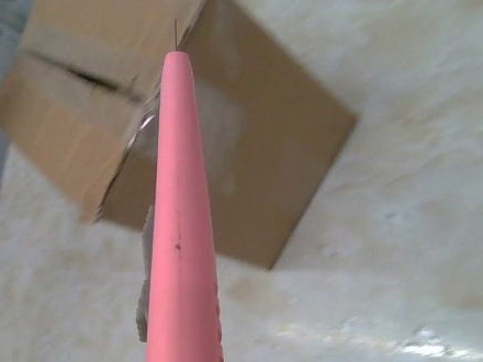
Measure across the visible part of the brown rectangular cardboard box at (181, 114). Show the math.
Physical size ≈ 27.1 cm
Edges: (27, 27), (315, 191)
Apparent size = sqrt((315 - 27)^2 + (191 - 27)^2) = 331 px
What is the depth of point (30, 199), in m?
0.666
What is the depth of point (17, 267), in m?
0.646
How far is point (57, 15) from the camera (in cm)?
32.5
